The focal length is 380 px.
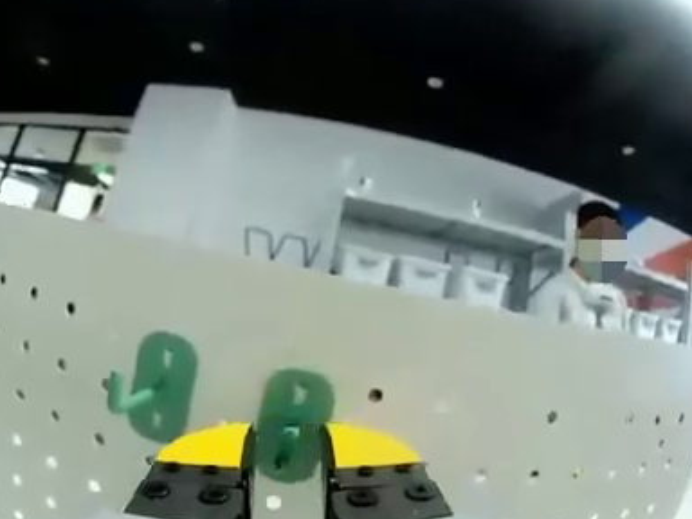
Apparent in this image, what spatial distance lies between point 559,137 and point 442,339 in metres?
2.962

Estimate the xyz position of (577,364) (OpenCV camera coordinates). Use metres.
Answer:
(0.098, 0.044, 0.135)

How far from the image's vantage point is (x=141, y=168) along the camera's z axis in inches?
94.48

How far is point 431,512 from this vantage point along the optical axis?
6.8 centimetres

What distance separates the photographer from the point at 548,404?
132mm

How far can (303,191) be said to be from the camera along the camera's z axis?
260.6cm

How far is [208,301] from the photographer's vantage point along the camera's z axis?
0.438 feet

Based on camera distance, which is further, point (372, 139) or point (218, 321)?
point (372, 139)

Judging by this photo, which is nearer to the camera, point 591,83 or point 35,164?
point 591,83

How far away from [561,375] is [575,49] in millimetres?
2402

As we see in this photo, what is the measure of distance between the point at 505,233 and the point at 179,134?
233.0 cm

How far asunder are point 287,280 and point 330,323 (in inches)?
0.86

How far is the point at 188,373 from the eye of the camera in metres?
0.129

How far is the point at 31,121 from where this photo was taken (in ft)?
9.473

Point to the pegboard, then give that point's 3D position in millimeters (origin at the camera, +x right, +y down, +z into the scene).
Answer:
(568, 431), at (97, 72, 130)

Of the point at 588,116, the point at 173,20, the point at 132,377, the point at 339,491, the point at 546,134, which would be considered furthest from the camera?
the point at 546,134

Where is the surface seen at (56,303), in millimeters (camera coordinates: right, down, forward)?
(-124, 21, 130)

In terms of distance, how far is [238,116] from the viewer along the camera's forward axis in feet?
8.820
